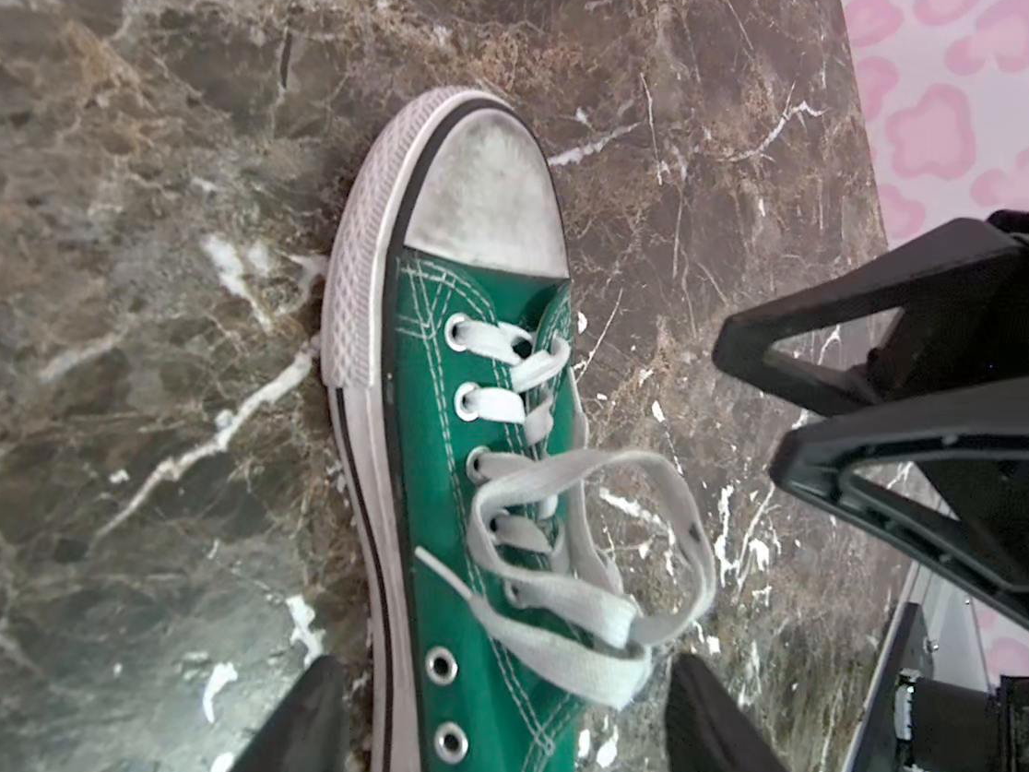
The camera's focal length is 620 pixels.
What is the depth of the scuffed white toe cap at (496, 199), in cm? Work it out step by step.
Physical span: about 4.7 cm
Edge pixels: (484, 266), (512, 116)
Span in the image = sqrt((512 - 484)^2 + (266 - 116)^2) = 153 px
Distance = focal length * physical span / span in the image = 620 * 4.7 / 153 = 19.0 cm
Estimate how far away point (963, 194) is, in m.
0.64
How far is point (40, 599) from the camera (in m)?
0.13
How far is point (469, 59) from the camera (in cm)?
24.0
